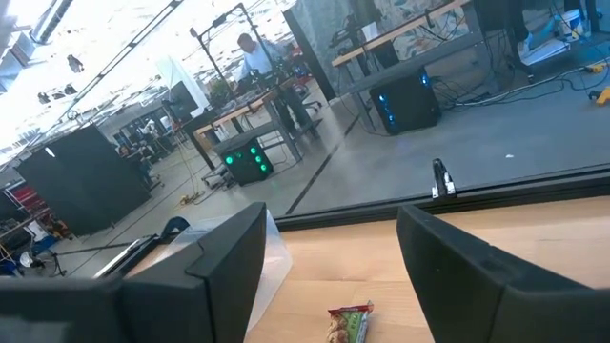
**Tell me if the point at <601, 283> is farther away than the point at <518, 240>.
A) No B) Yes**
A) No

**Need to know if the brown bar at <350, 325> is further from the camera than the point at <553, 58>.
A) Yes B) No**
B) No

**Estimate depth: the point at <581, 194>.
A) 0.6 feet B) 0.3 feet C) 1.6 feet D) 0.9 feet**
D) 0.9 feet

**How far off is the point at <29, 191> from whoever took this picture?
A) 13.6 feet B) 6.2 feet**
A) 13.6 feet

**Camera distance of the point at <315, 25>?
A) 10.0 feet B) 17.2 feet**
A) 10.0 feet

